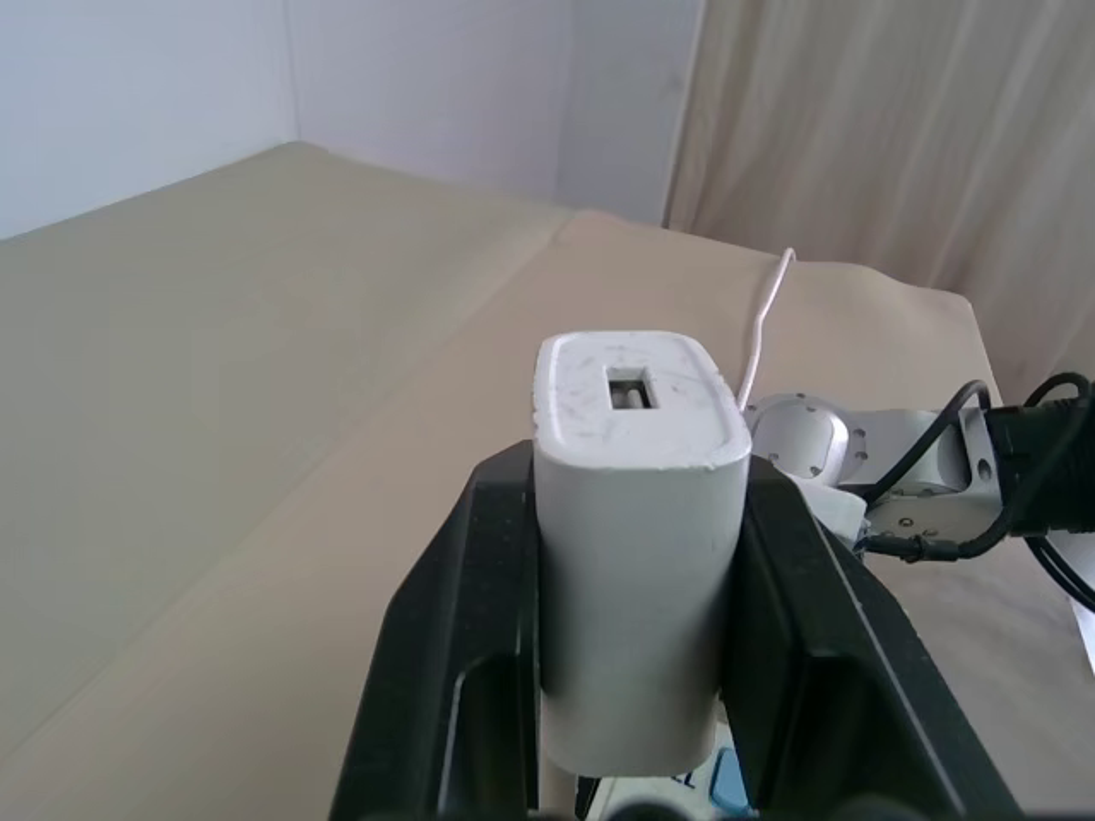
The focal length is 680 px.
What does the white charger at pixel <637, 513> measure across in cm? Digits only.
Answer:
2.0
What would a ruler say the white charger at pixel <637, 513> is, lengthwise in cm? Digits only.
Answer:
5.5
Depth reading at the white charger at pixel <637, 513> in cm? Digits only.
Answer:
6.6
